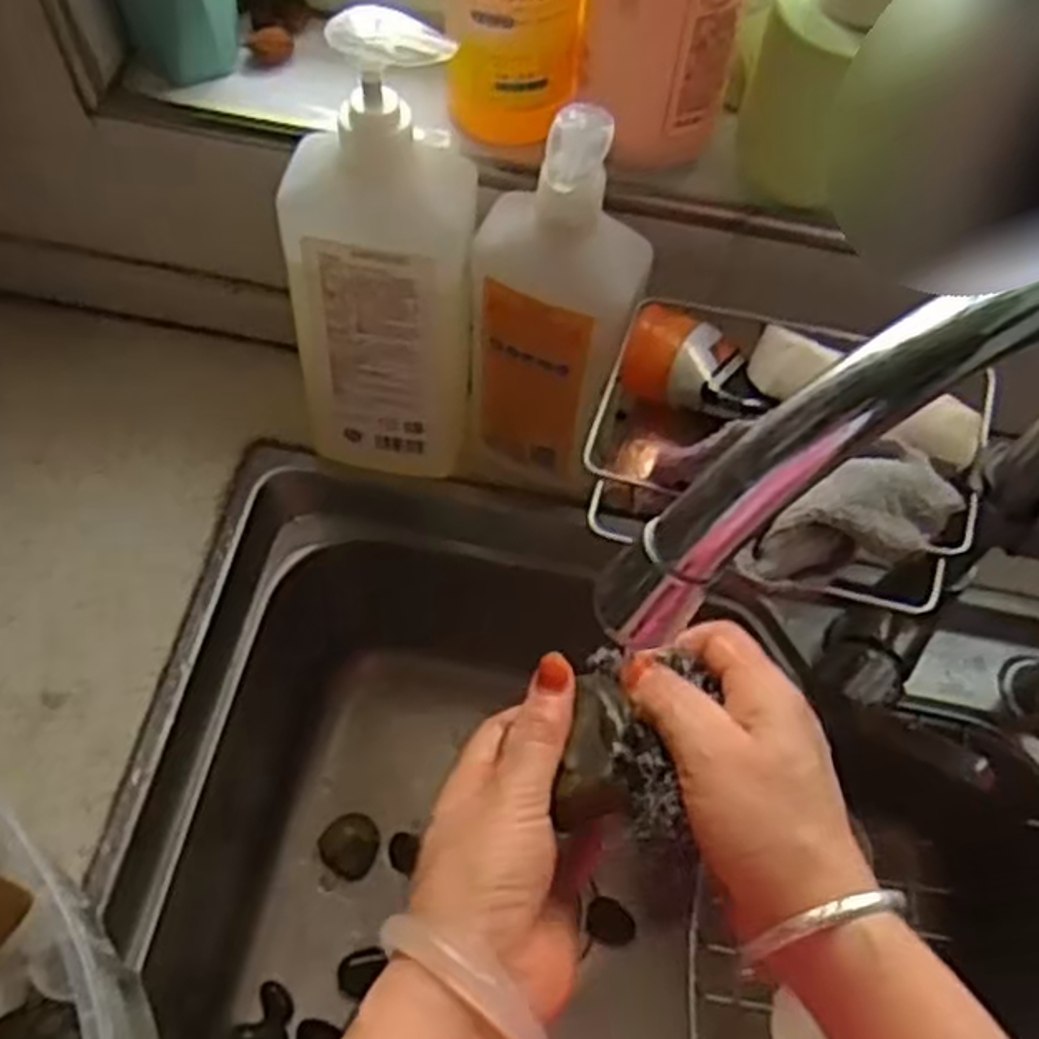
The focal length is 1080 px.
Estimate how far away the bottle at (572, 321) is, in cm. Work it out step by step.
Opposite edges: (605, 110), (492, 479)
True size: about 20.7 cm
Size in the image = sqrt((605 - 492)^2 + (479 - 110)^2) = 386 px
Depth = focal length * true size / size in the image = 1080 * 20.7 / 386 = 57.9 cm
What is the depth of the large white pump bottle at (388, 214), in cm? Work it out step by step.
Opposite edges: (385, 5), (364, 467)
True size: about 24.6 cm
Size in the image = sqrt((385 - 364)^2 + (467 - 5)^2) = 462 px
Depth = focal length * true size / size in the image = 1080 * 24.6 / 462 = 57.5 cm
